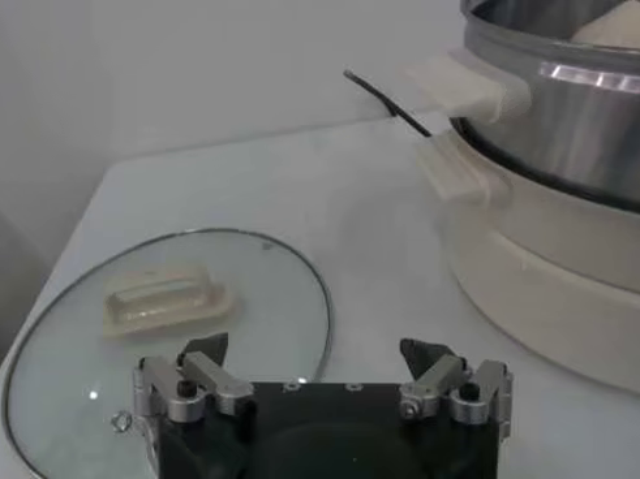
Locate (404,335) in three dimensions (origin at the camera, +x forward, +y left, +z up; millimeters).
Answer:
(369, -71, -81)

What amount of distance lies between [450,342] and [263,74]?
457 millimetres

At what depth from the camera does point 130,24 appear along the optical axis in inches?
21.67

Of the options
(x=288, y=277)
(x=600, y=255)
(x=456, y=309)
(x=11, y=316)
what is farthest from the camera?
(x=11, y=316)

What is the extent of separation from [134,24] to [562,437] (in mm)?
638

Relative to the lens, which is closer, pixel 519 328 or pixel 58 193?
pixel 519 328

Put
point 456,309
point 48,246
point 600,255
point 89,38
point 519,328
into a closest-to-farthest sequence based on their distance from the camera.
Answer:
point 600,255 < point 519,328 < point 456,309 < point 89,38 < point 48,246

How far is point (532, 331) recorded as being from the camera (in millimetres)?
326

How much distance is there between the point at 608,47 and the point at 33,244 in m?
0.830

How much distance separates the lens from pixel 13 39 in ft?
1.762

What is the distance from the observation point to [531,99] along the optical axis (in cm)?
24.6

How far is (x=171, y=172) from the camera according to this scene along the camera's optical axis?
2.032ft

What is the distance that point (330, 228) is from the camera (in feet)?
1.603

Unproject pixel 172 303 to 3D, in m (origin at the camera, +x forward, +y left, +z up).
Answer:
(0.359, 0.126, -0.055)

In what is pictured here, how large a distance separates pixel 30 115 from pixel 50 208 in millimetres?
163

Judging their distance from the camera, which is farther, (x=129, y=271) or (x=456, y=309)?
(x=129, y=271)

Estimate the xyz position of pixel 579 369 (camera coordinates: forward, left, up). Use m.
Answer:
(0.317, -0.186, -0.093)

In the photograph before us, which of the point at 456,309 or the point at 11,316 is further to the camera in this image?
the point at 11,316

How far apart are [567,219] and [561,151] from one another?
0.042 meters

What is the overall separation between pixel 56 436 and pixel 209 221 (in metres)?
0.276

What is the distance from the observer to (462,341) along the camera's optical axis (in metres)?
0.360

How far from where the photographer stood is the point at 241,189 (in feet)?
1.862

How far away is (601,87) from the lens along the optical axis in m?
0.222
